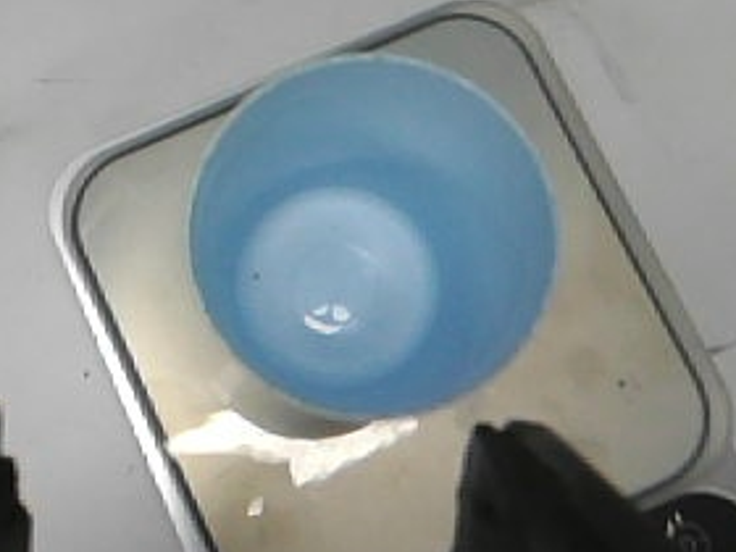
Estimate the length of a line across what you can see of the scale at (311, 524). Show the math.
Real size ≈ 14.2 cm
Edges: (178, 525), (681, 310)
Size in the image = √((681 − 178)² + (525 − 310)²) = 547 px
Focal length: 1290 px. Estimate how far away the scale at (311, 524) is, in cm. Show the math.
Distance from the camera = focal length × real size / size in the image = 1290 × 14.2 / 547 = 33.5 cm
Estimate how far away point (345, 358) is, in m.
0.33
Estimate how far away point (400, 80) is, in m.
0.27
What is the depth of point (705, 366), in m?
0.34
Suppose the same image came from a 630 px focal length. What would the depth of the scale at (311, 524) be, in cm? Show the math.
Distance from the camera = focal length × real size / size in the image = 630 × 14.2 / 547 = 16.4 cm
